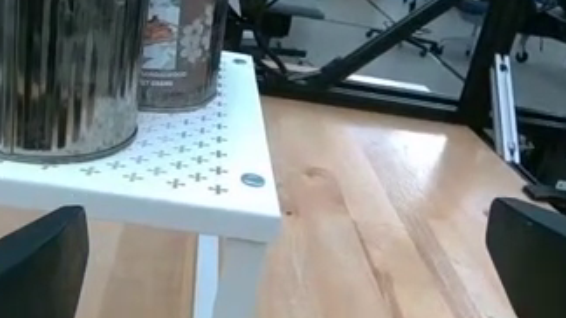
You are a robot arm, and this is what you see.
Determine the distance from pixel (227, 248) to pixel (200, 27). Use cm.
~11.4 centimetres

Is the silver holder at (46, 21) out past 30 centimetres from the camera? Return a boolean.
False

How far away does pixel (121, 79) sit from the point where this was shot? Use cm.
~21.0 centimetres

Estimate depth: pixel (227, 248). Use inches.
~8.3 inches

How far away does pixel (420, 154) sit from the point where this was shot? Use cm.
~68.0 centimetres

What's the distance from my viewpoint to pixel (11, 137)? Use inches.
~7.8 inches

